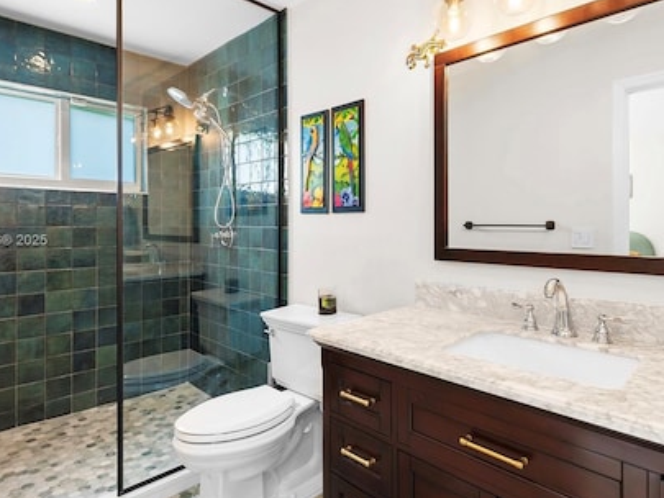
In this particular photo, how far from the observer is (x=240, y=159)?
8.49 ft

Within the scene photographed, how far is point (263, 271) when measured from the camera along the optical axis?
2.55 m

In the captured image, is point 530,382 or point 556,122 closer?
point 530,382

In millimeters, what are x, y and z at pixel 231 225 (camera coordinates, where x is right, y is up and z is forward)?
(-592, 146, 2609)

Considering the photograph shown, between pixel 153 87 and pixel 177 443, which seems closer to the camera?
pixel 177 443

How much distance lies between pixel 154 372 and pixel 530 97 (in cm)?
231

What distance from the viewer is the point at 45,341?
9.29 ft

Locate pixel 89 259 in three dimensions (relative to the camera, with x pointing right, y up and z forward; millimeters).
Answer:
(-1605, -68, 2959)

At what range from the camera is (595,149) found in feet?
4.19

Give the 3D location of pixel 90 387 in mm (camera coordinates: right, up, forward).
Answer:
(-1601, -928, 2986)

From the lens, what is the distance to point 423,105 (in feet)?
5.68

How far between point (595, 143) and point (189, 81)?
86.3 inches

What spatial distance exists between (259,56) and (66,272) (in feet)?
6.12

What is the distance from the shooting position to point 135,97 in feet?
7.18

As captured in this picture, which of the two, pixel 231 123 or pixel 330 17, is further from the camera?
pixel 231 123

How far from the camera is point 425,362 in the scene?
1069 mm

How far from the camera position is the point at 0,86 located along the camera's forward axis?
2685 millimetres

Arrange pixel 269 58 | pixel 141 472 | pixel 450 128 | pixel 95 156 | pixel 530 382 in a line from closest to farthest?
pixel 530 382
pixel 450 128
pixel 141 472
pixel 269 58
pixel 95 156

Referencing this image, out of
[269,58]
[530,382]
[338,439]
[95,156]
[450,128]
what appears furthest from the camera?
[95,156]

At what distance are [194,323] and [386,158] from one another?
159cm

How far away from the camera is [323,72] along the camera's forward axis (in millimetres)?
2194

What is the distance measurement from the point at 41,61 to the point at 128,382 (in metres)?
2.08

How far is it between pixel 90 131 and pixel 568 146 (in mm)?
2916
